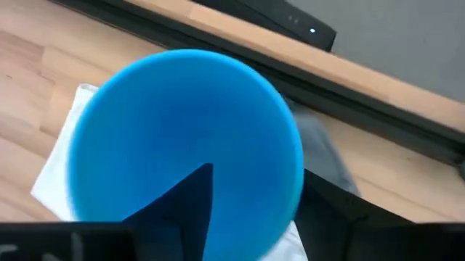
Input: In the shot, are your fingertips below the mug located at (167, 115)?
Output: yes
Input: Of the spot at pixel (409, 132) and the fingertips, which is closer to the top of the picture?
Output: the spot at pixel (409, 132)
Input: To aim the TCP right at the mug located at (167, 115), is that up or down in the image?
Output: up
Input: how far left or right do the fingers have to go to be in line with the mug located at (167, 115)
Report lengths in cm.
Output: left 4.1 centimetres
